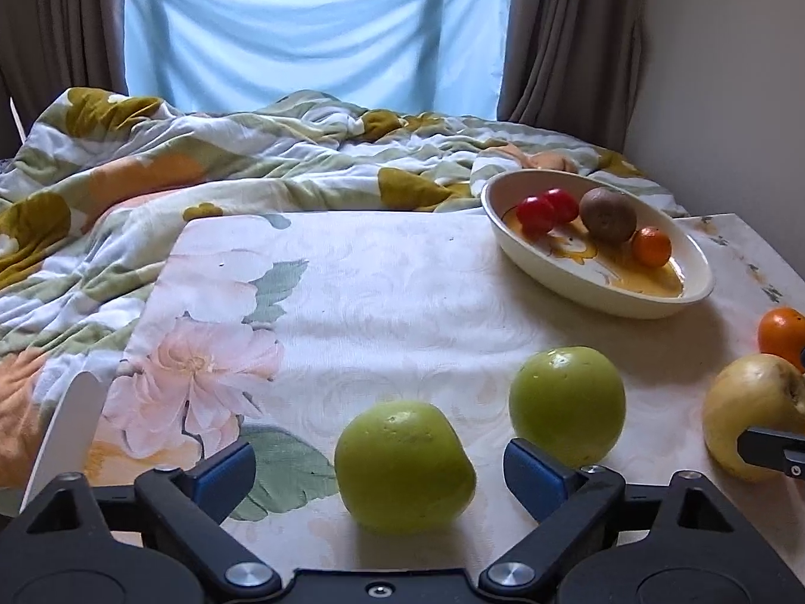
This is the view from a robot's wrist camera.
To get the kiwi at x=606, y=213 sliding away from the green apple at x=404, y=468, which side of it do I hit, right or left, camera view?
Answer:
left
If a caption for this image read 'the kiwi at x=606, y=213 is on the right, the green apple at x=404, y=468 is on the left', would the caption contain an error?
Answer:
no
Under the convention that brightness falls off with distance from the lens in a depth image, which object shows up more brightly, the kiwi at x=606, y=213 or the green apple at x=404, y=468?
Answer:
the green apple
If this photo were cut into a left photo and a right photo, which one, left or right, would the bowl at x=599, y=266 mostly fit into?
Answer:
right
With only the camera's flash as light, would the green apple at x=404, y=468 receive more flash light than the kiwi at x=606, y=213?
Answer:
yes
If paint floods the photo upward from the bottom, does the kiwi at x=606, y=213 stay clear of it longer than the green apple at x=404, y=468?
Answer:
yes
